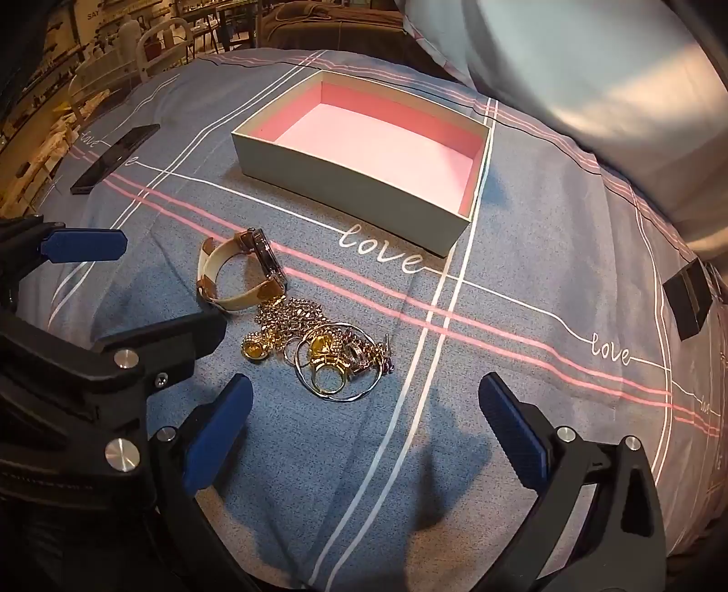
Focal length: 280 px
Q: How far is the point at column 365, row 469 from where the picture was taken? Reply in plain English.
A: The point at column 365, row 469 sits about 14.3 cm away.
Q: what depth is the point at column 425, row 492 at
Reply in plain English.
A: It's about 13.8 cm away.
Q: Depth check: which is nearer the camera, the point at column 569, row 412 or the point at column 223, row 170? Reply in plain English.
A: Pretty sure it's the point at column 569, row 412.
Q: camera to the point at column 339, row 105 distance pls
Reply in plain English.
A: About 28.1 cm from the camera.
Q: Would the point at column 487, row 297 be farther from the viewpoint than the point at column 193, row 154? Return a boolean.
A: false
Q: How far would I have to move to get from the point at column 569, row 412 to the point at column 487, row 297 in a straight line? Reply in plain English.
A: Estimated: 12.4 cm.
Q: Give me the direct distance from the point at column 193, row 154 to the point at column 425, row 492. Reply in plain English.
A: 37.9 cm
